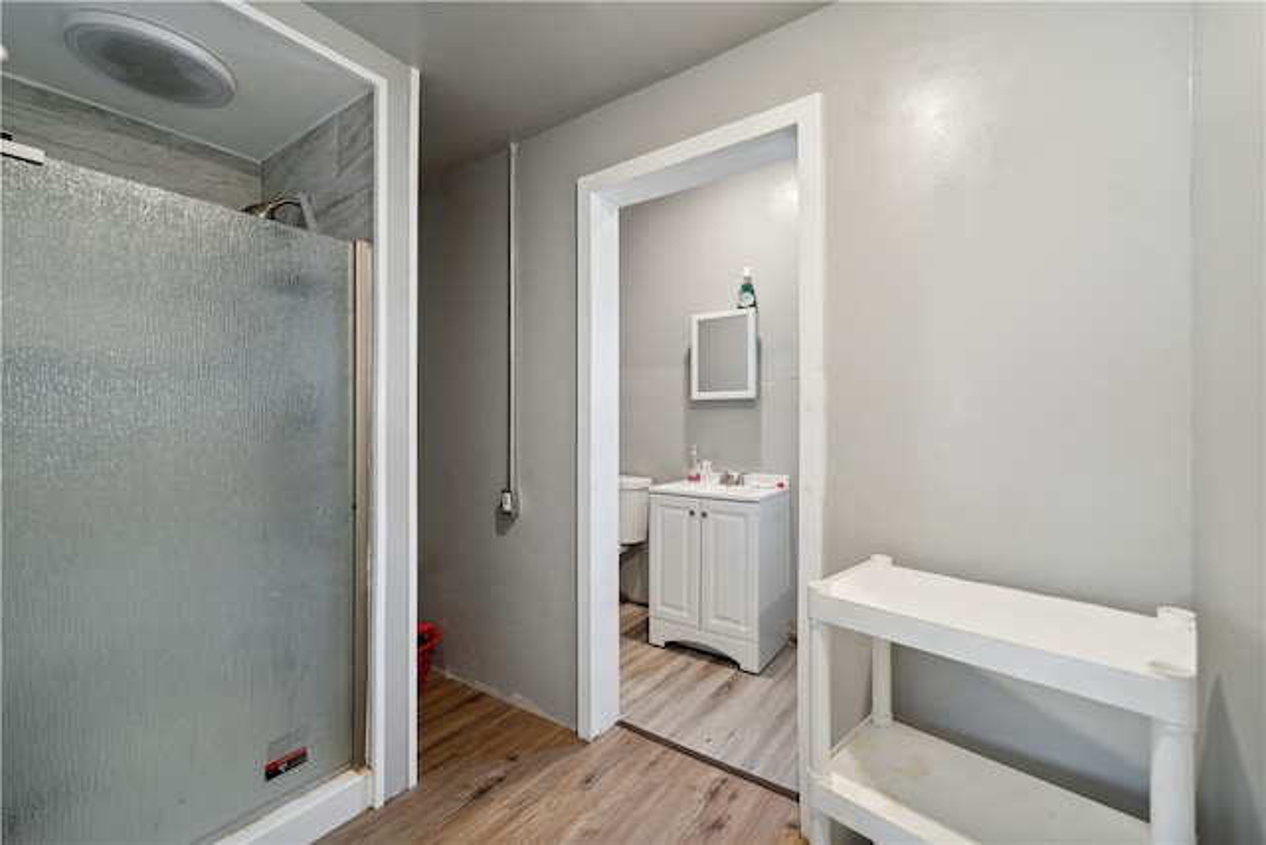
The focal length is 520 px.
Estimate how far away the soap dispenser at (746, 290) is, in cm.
273.2
